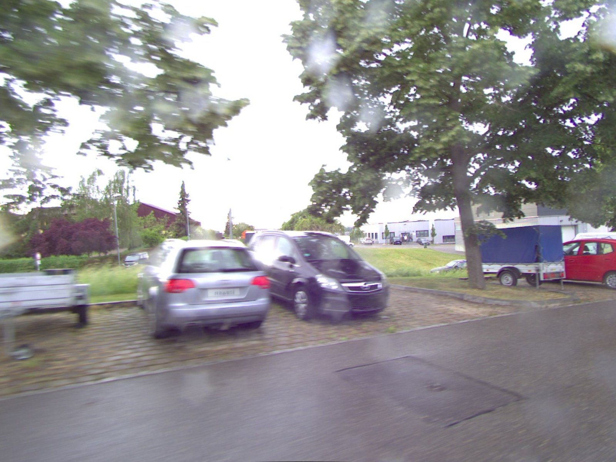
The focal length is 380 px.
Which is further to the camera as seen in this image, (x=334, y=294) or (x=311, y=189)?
(x=311, y=189)

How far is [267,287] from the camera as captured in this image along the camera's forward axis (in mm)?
5691

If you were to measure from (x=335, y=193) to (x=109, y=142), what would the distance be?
6282 millimetres

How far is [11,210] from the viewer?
123 ft

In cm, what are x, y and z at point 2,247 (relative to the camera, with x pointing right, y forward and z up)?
(-3053, 3764, -156)

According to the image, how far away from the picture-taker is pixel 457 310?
7592 millimetres

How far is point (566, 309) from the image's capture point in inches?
303

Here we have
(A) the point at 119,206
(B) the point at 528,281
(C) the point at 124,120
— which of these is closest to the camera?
(C) the point at 124,120

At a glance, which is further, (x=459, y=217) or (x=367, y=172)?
(x=459, y=217)

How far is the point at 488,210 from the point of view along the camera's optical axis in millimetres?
10448

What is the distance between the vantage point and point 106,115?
4.21 meters

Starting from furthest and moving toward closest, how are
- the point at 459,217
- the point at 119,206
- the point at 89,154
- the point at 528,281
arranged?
the point at 119,206 → the point at 528,281 → the point at 459,217 → the point at 89,154

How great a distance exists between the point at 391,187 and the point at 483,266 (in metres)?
4.68

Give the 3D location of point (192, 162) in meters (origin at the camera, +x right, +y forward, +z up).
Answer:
(-1.58, 5.18, 0.90)

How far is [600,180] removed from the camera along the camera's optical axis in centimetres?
1036

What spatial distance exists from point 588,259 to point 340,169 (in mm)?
8510

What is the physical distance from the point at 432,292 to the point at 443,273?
15.1ft

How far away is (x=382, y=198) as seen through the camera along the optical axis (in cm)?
1404

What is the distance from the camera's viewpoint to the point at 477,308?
7801 millimetres

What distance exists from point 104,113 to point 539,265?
1155 centimetres

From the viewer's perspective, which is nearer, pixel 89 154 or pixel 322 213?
pixel 89 154

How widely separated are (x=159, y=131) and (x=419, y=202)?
8596 mm

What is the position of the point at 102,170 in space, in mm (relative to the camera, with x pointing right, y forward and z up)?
(-25751, 47484, 7322)
